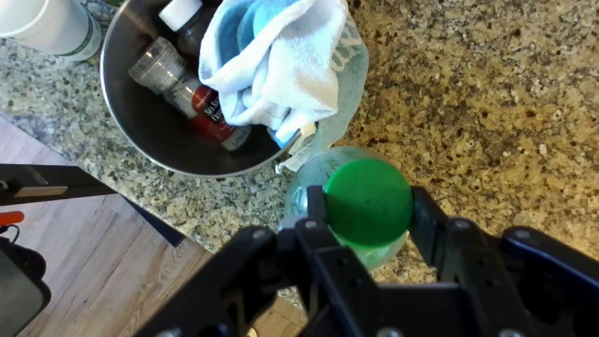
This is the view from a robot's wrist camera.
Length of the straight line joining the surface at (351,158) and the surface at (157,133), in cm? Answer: 22.3
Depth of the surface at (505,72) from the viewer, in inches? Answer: 17.0
